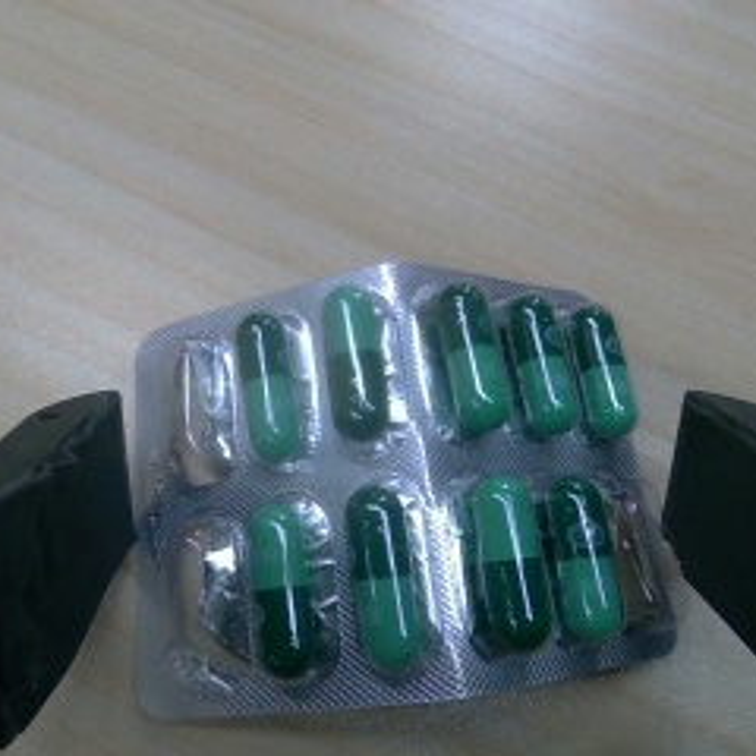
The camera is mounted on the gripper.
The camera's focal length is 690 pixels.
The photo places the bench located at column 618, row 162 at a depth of 129 millimeters.
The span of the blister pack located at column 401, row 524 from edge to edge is 70 millimeters.
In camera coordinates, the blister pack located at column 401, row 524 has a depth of 86 millimeters.
